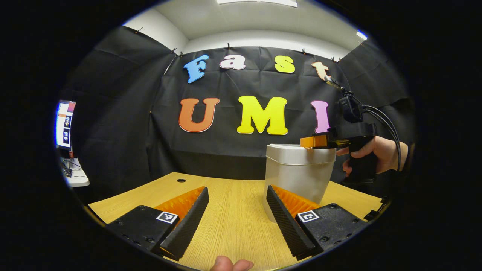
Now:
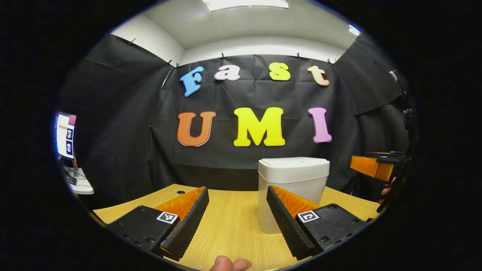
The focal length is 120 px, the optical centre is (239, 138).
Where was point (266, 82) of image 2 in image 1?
[270, 73]
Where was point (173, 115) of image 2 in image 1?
[175, 101]
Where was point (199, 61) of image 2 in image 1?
[203, 50]
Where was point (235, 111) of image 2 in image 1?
[240, 99]
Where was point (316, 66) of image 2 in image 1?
[320, 62]
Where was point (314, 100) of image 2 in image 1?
[317, 94]
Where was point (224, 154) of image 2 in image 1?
[226, 141]
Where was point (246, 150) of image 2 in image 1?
[249, 137]
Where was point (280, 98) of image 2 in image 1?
[284, 89]
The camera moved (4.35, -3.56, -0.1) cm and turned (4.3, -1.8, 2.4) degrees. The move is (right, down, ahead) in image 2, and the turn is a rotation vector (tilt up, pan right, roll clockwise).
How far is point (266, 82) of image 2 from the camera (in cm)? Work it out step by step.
Match in image 1: (270, 73)
Lens distortion: too large to triangulate
Depth ~ 85.0 cm
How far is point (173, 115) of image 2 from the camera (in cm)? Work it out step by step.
Match in image 1: (175, 101)
Lens distortion: too large to triangulate
Depth ~ 84.6 cm
